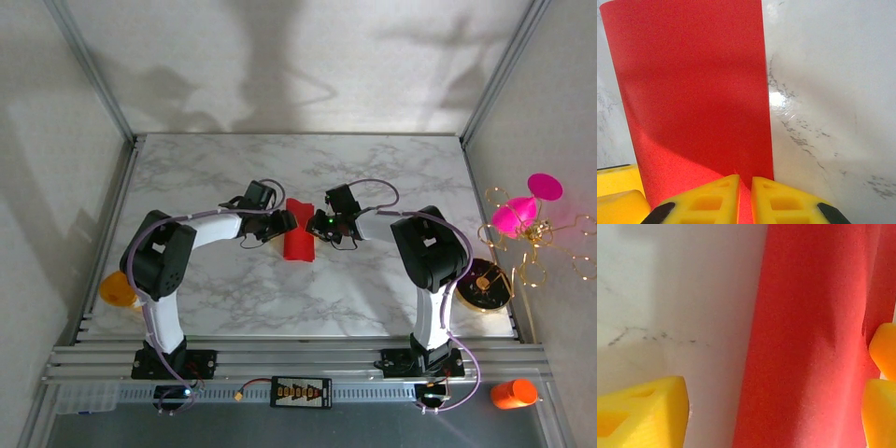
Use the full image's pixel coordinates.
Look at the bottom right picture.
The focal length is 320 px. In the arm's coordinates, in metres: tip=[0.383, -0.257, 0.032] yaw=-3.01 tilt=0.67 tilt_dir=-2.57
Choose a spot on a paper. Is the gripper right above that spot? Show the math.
Paper: pixel (831, 304)
Going straight down, the gripper lands at: (755, 379)
Gap right in the picture ≈ 0.021 m
Gap up in the picture ≈ 0.024 m
Picture right, in the arm's axes = (cos(yaw), sin(yaw)) = (cos(-3.01), sin(-3.01)) = (-0.991, -0.131)
Picture up, in the arm's axes = (-sin(yaw), cos(yaw)) = (0.131, -0.991)
Move = gap right × picture right + gap up × picture up = 0.021 × (-0.991, -0.131) + 0.024 × (0.131, -0.991) = (-0.018, -0.027) m
Target = tip + move = (0.383, -0.257) + (-0.018, -0.027) = (0.365, -0.284) m
Length of the move = √((-0.018)² + (-0.027)²) = 0.032 m
Lined up (within 0.02 m)? 0.032 ≥ 0.02, so no
